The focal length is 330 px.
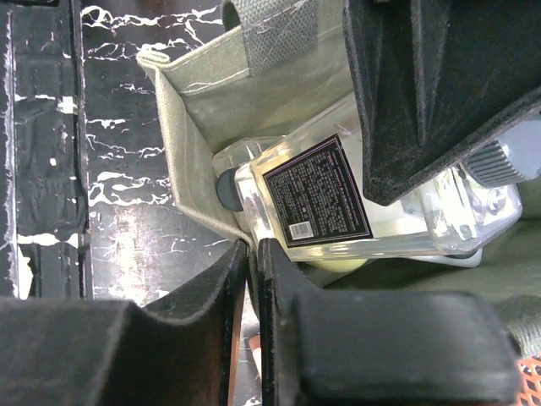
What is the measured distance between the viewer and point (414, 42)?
8.7cm

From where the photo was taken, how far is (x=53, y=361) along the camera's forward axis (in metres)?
0.029

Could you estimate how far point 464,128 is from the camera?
93 mm

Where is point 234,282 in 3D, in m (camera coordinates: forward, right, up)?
(0.104, -0.011, -0.024)

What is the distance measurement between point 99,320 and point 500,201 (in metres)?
0.137

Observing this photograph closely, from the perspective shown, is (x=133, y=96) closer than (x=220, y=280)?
No

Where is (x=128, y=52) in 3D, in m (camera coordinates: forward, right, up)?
(0.405, -0.176, 0.189)

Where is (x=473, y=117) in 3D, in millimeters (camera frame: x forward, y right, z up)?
(90, 55, 24)

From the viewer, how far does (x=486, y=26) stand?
81mm

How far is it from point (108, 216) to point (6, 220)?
10.6 centimetres

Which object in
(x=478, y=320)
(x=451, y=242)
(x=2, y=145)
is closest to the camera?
(x=478, y=320)

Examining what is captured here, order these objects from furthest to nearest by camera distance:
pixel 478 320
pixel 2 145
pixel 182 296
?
pixel 2 145, pixel 182 296, pixel 478 320

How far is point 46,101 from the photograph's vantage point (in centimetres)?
38.5

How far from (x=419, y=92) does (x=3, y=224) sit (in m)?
0.435

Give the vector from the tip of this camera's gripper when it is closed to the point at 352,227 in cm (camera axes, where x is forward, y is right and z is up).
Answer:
(1.2, 4.8, 0.7)

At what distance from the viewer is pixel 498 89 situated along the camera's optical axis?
83mm

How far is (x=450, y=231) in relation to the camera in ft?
0.390

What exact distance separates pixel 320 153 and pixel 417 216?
2.49 inches

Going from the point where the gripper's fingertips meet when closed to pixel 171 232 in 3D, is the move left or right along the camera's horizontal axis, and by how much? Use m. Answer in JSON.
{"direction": "left", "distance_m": 0.112}

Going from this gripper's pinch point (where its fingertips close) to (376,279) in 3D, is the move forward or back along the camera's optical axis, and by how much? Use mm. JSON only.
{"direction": "forward", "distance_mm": 197}

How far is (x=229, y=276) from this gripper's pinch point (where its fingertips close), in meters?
0.052

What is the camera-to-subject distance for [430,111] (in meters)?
0.099

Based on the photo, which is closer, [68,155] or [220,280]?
[220,280]

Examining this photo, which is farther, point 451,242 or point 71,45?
point 71,45

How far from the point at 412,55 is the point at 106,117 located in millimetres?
386

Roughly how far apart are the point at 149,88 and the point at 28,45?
143mm

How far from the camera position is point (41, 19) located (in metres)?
0.391
